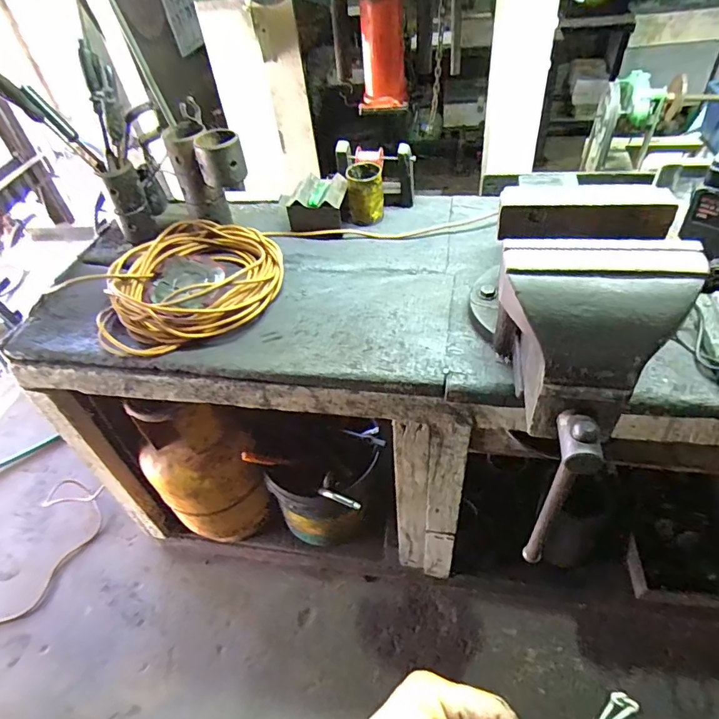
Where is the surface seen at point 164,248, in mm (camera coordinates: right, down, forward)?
(-416, -236, 1024)

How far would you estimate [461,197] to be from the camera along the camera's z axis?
1.156 meters

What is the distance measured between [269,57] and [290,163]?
0.967ft

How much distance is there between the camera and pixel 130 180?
1053 mm

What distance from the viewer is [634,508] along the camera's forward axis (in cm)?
124.6

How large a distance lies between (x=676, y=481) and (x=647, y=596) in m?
0.293

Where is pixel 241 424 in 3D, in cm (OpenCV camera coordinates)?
(-27.5, 15.2, 111.7)

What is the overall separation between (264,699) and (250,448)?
667 mm

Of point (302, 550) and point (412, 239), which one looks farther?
point (302, 550)

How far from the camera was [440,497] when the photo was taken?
1.012 m

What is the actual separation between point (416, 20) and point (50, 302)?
1061 millimetres

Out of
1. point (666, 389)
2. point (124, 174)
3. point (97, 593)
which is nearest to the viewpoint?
point (666, 389)

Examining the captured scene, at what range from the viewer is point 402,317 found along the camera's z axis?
880mm

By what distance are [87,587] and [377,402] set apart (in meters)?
1.194

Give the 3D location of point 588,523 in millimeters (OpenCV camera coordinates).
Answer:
(593, 425, 1244)

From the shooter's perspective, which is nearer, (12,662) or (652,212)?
(652,212)

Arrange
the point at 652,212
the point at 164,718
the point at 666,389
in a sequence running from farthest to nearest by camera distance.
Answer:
the point at 164,718 > the point at 666,389 > the point at 652,212

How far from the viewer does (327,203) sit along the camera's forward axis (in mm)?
1023

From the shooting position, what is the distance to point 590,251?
50.9cm

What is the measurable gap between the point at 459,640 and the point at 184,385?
97.6 centimetres

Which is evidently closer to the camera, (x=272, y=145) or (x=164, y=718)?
(x=164, y=718)

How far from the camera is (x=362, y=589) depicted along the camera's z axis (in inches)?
52.06

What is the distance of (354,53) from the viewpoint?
1.213m
